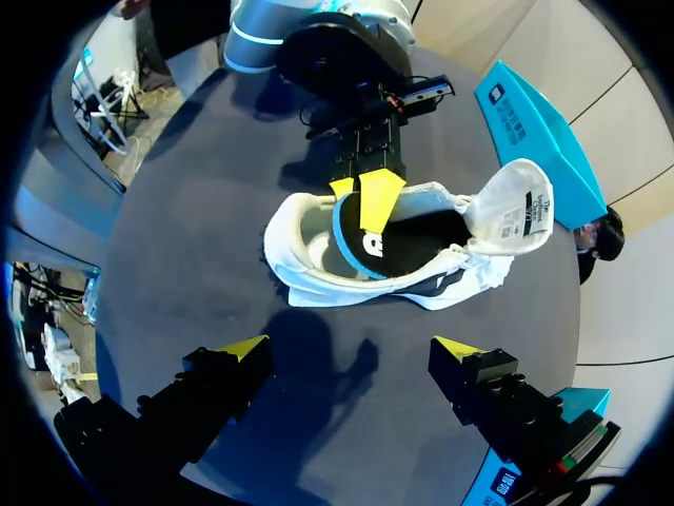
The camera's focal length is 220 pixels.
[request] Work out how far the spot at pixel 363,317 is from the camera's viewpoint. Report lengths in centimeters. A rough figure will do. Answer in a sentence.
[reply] Relative to the camera, the spot at pixel 363,317 sits at a depth of 23 cm.
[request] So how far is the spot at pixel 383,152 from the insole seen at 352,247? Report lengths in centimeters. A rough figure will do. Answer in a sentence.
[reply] As the crow flies, the spot at pixel 383,152 to the insole seen at 352,247 is 6 cm.
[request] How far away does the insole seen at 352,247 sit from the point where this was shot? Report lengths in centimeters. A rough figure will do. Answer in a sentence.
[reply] The insole seen at 352,247 sits 13 cm from the camera.
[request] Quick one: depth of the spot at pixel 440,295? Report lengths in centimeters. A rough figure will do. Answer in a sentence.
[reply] The camera is separated from the spot at pixel 440,295 by 21 cm.
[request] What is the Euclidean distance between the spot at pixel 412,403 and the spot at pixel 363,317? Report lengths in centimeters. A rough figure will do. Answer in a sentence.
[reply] The direct distance between the spot at pixel 412,403 and the spot at pixel 363,317 works out to 12 cm.
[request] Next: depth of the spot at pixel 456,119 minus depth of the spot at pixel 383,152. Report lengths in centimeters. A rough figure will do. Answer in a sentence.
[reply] The range offset of the spot at pixel 456,119 beyond the spot at pixel 383,152 is 22 cm.
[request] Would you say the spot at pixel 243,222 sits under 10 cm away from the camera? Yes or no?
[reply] No.
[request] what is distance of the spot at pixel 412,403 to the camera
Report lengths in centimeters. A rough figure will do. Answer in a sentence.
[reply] From where the picture was taken, the spot at pixel 412,403 is about 21 cm away.
